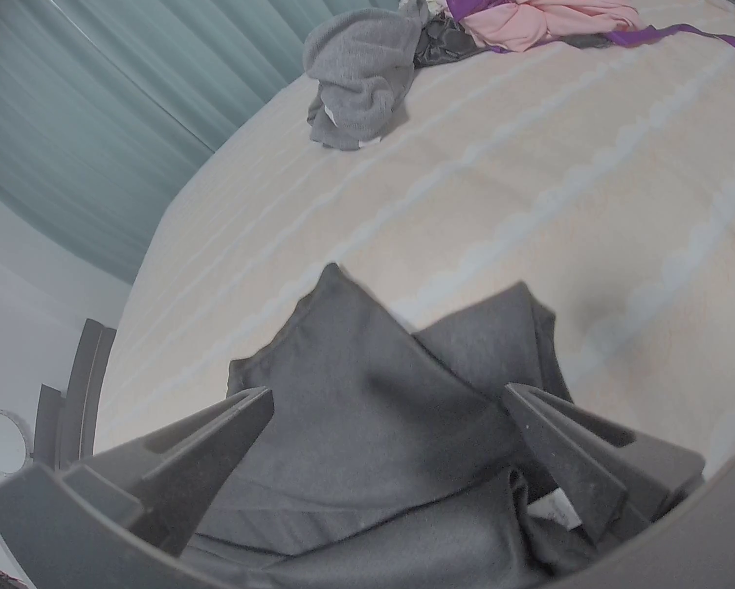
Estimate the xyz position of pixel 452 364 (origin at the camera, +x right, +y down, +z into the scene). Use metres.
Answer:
(0.040, 0.034, 0.117)

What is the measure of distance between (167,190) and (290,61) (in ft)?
3.72

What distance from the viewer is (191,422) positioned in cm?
6.0

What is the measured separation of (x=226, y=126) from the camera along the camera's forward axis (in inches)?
44.81

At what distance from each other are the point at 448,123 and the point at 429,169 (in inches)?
2.51

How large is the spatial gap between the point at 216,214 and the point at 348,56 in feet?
1.24

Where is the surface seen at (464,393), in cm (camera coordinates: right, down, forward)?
(4.2, 4.4, 10.5)

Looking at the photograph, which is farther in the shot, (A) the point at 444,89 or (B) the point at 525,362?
(A) the point at 444,89

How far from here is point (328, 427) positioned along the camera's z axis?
5.58 inches

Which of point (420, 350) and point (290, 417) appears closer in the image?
point (420, 350)

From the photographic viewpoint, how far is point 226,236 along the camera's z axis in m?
0.36

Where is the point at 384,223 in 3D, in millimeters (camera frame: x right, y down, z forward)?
(13, -54, 189)

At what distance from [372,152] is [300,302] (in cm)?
17.0

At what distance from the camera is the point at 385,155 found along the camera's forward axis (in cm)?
22.5

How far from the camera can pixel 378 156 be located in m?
0.23

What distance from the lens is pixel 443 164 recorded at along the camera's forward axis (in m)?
0.18

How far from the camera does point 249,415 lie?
0.253 feet

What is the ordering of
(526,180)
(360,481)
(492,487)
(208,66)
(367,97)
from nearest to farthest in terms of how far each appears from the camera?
(492,487) → (360,481) → (526,180) → (367,97) → (208,66)

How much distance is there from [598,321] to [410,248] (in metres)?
0.12

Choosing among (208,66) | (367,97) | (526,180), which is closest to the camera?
(526,180)

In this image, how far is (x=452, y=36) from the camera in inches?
9.09

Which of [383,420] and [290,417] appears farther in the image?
[290,417]

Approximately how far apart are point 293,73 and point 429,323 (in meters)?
1.50
